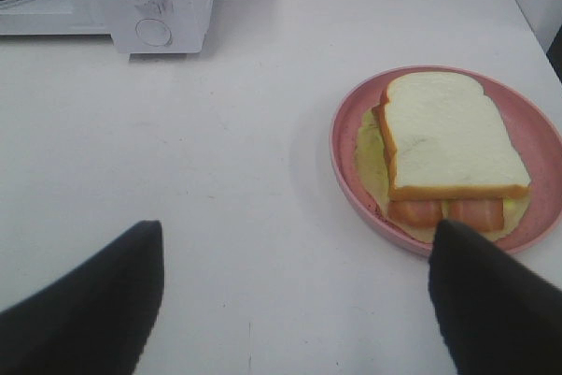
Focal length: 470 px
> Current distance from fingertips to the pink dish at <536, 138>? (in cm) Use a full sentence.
From the end effector fingertips to the pink dish it is 38.3 cm.
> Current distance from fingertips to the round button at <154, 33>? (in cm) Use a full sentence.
From the end effector fingertips to the round button at <154, 33> it is 42.9 cm.
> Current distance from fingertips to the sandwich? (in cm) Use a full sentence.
From the end effector fingertips to the sandwich it is 28.4 cm.
